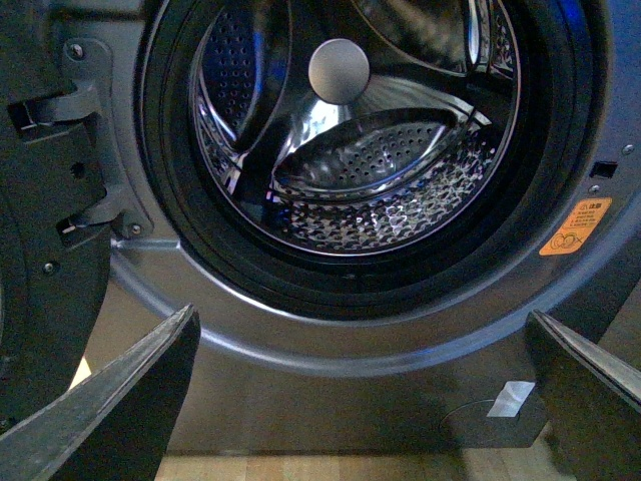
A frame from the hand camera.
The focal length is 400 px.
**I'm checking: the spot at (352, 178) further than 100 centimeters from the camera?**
No

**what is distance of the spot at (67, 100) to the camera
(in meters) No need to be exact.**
Somewhere near 0.28 meters.

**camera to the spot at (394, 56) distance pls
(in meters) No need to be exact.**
That's 0.70 meters.

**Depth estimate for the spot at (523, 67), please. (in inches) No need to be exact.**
I'd estimate 13 inches.

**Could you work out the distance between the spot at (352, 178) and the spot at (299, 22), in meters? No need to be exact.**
Around 0.27 meters, point to point.

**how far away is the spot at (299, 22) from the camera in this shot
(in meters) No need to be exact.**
Roughly 0.65 meters from the viewpoint.

